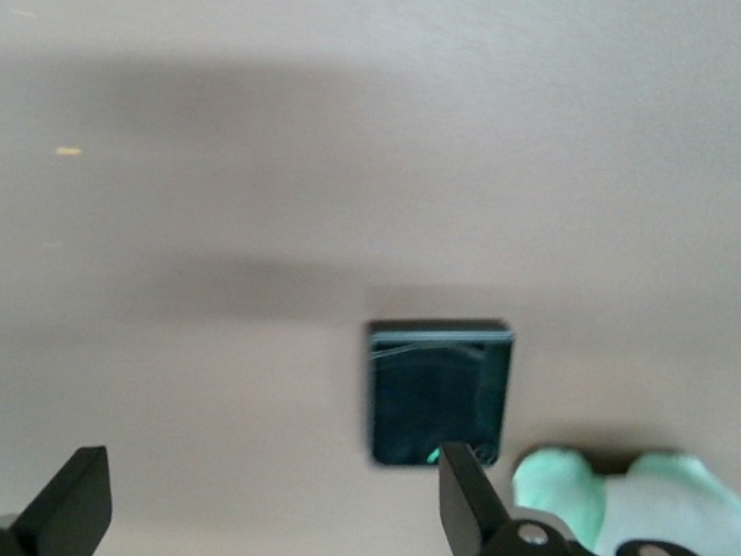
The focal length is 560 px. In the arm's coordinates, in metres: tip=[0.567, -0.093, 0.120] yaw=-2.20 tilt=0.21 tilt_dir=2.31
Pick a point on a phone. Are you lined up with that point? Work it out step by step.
Phone: pixel (439, 390)
Spot straight below the gripper: (297, 291)
Gap right in the picture ~ 0.073 m
Gap up in the picture ~ -0.049 m
Picture right, in the arm's axes = (cos(yaw), sin(yaw)) = (cos(-2.20), sin(-2.20)) = (-0.589, -0.808)
Picture up, in the arm's axes = (-sin(yaw), cos(yaw)) = (0.808, -0.589)
Move = gap right * picture right + gap up * picture up = 0.073 * (-0.589, -0.808) + (-0.049) * (0.808, -0.589) = (-0.083, -0.030) m
New position = tip + move = (0.567, -0.093) + (-0.083, -0.030) = (0.484, -0.123) m
Distance to move = sqrt((-0.083)**2 + (-0.030)**2) = 0.088 m
Lined up (within 0.02 m)? 0.088 >= 0.02, so no
